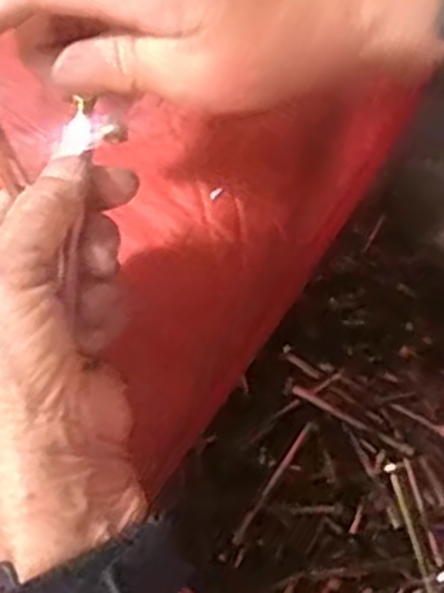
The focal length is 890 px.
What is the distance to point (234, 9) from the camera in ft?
0.97

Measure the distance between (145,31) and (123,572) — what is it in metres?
0.18

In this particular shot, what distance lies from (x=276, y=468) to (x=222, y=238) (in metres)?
0.32

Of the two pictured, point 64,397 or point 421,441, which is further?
point 421,441

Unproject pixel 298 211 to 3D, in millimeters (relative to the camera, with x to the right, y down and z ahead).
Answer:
(40, -45, 461)

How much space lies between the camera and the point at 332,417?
2.237 feet

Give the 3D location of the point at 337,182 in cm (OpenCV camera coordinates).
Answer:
(6.1, -6.0, 46.4)

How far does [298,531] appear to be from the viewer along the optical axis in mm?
678

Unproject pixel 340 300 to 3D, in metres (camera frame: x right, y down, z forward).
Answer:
(0.102, 0.003, 0.763)

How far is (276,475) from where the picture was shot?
68.4 cm

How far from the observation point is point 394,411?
2.287ft

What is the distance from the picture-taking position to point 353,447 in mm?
677

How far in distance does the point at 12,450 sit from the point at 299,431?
1.385 feet

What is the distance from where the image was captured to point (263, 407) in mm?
689

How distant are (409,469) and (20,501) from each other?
453 mm

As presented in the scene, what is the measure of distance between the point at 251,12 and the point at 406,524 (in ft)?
1.53

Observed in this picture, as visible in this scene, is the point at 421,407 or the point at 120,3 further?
the point at 421,407

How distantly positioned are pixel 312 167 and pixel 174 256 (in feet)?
0.34

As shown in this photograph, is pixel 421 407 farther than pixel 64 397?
Yes

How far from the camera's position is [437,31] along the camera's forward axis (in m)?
0.31

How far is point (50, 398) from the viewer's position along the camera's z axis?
288mm
